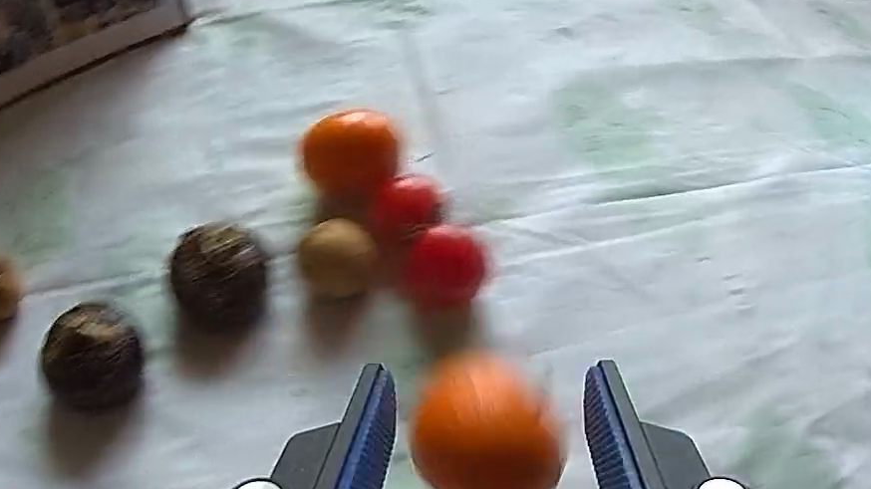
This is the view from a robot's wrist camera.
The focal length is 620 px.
Q: Would sliding the orange located at x=486, y=444 leftward in the image start closing the horizontal gap to the small brown fruit located at x=337, y=255?
A: Yes
Q: If a caption for this image read 'the small brown fruit located at x=337, y=255 is on the left, the orange located at x=486, y=444 is on the right', would the caption contain an error?
A: No
Q: Assuming identical actual sizes, which would cover fewer pixels: the small brown fruit located at x=337, y=255 or the orange located at x=486, y=444?
A: The small brown fruit
